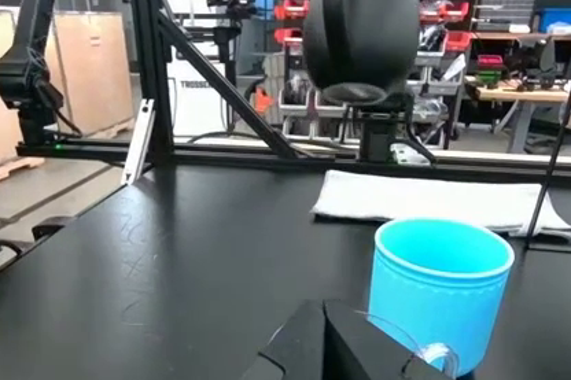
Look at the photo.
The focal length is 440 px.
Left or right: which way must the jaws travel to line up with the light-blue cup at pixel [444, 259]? Right.
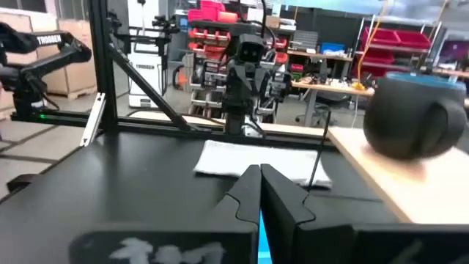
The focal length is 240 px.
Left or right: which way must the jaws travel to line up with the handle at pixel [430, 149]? Right.
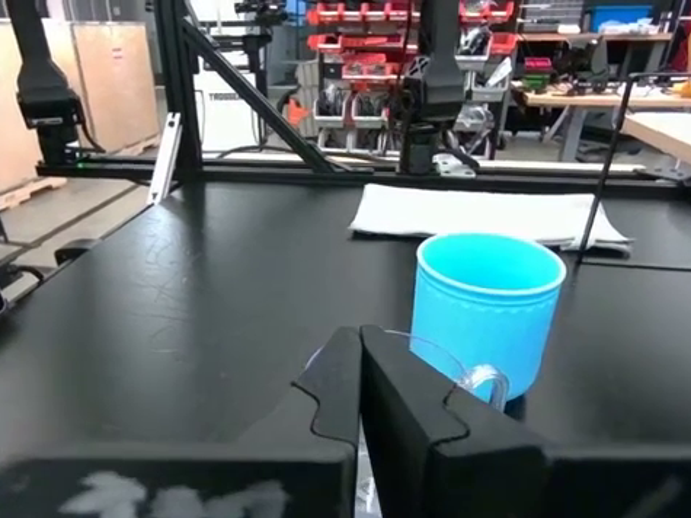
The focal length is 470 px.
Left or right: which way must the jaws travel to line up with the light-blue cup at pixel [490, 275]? Right.
